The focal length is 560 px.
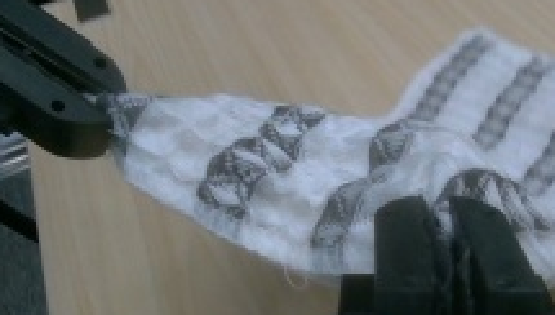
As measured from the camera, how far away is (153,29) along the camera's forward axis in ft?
1.258

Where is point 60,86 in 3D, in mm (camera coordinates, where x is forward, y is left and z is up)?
(147, 50, 16)

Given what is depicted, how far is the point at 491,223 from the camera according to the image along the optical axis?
86 mm

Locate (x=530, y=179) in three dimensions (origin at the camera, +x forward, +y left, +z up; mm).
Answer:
(243, -116, -10)

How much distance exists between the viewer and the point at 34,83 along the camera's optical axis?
0.144 m

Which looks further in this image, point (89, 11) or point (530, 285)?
point (89, 11)

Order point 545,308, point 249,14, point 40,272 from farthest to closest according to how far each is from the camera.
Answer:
point 40,272 > point 249,14 > point 545,308

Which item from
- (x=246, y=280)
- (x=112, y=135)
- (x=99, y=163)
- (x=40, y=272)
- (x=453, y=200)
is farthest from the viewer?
(x=40, y=272)

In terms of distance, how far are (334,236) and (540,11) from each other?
286 millimetres

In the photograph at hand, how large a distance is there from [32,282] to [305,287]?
95.0cm

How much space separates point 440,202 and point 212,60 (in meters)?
0.268

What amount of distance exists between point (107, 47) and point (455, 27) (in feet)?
0.706

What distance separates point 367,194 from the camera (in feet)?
0.356

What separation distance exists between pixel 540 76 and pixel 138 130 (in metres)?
0.230

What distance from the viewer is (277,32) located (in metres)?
0.359

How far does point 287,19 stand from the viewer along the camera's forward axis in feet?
1.199

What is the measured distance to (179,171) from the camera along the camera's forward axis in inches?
5.30

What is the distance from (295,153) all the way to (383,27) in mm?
237

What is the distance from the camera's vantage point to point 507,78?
0.950 ft

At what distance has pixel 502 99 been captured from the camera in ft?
0.920

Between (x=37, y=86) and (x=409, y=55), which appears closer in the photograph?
(x=37, y=86)

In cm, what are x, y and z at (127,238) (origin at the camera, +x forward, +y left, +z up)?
(27.2, 6.7, -3.8)

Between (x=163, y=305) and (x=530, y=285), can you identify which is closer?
(x=530, y=285)
